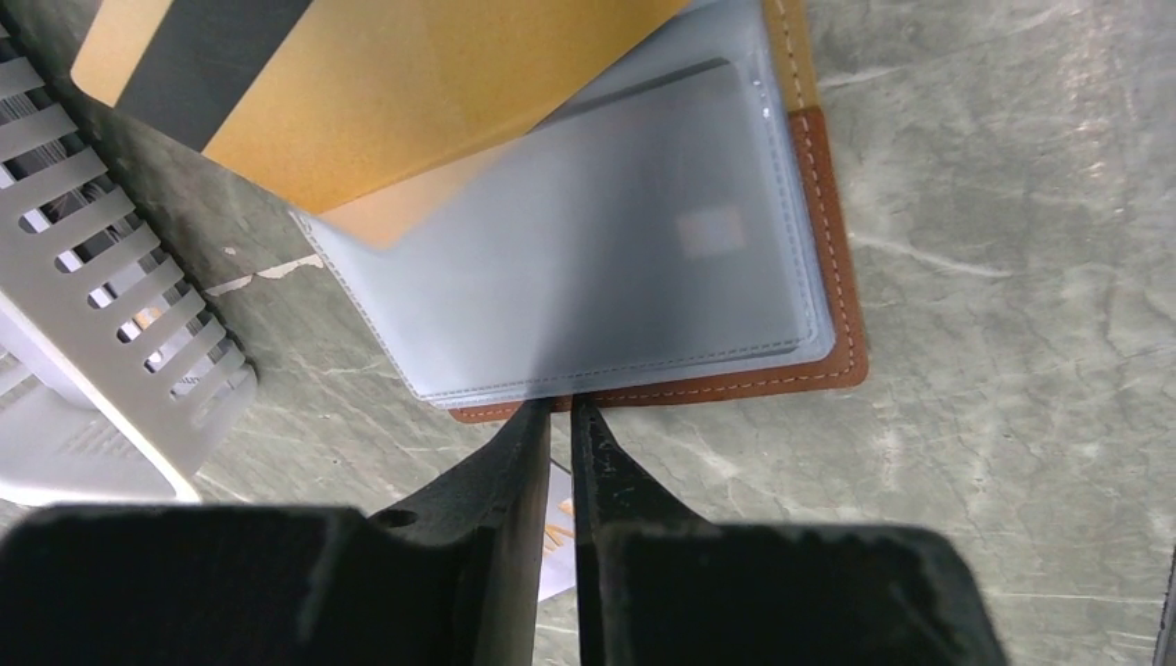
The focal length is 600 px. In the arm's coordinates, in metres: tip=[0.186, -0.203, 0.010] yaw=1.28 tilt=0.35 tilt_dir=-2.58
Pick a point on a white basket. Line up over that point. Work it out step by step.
White basket: pixel (119, 346)
Going straight down, the gripper lands at: (566, 396)
Gap right in the picture ≈ -0.096 m
Gap up in the picture ≈ 0.020 m
Picture right, in the arm's axes = (cos(yaw), sin(yaw)) = (cos(1.28), sin(1.28)) = (0.287, 0.958)
Picture up, in the arm's axes = (-sin(yaw), cos(yaw)) = (-0.958, 0.287)
Move = gap right × picture right + gap up × picture up = -0.096 × (0.287, 0.958) + 0.020 × (-0.958, 0.287) = (-0.047, -0.086) m
New position = tip + move = (0.186, -0.203) + (-0.047, -0.086) = (0.139, -0.289) m
Distance to move = √((-0.047)² + (-0.086)²) = 0.098 m
Lined up before moving (within 0.02 m)? 0.098 ≥ 0.02, so no
